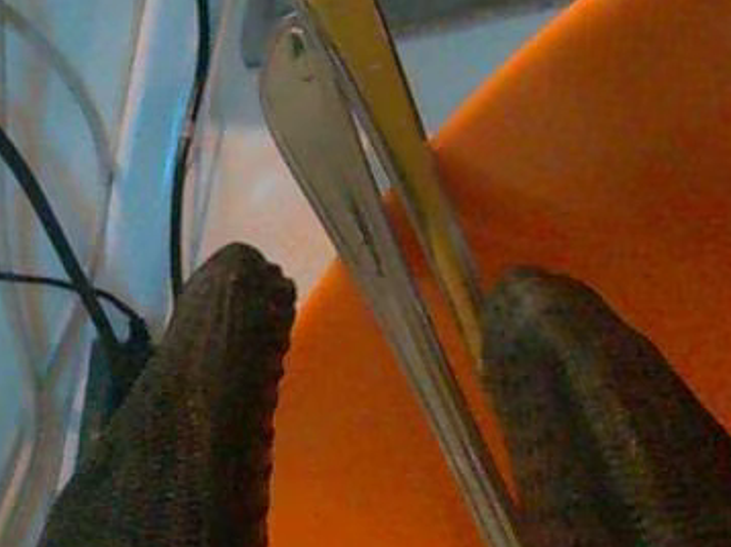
- Let me know the depth of the point at 601,396. Use centimeters. Reply in plain English.
- The distance from the camera to the point at 601,396 is 7.6 cm.
- From the camera's viewpoint, is the point at 346,262 closer in than the point at 603,407? Write 1 for yes and 0 for no.
- 0
- distance from camera to the point at 570,492 (centimeters)? Reply in plain English.
- The picture puts the point at 570,492 at a depth of 7.7 cm.
- Checking: how far is the point at 444,235 from my camera right now (centimeters)? Reply in plain English.
- The point at 444,235 appears at a camera distance of 11.4 cm.
